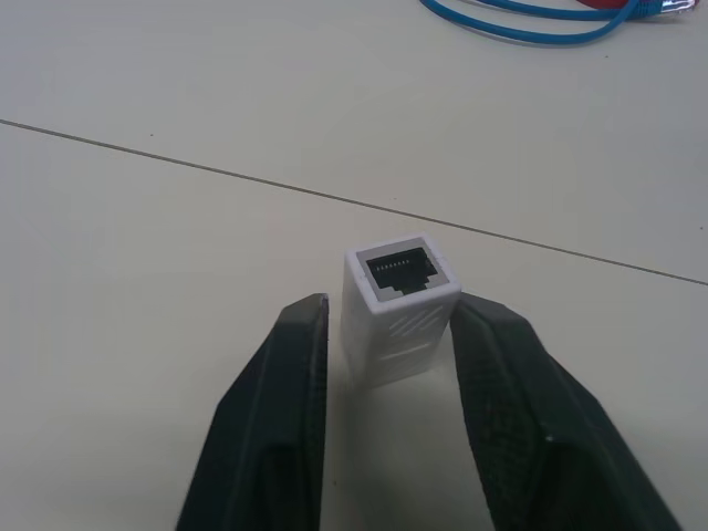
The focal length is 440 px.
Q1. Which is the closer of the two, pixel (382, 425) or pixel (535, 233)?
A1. Pixel (382, 425).

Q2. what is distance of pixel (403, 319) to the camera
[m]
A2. 0.091 metres.

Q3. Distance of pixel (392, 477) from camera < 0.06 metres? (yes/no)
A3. No.

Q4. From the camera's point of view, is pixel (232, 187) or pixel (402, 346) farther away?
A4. Pixel (232, 187).

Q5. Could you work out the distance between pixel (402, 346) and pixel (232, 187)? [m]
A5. 0.084 metres.

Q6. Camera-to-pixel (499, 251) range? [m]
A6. 0.137 metres.

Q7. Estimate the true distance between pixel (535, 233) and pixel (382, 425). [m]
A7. 0.083 metres.

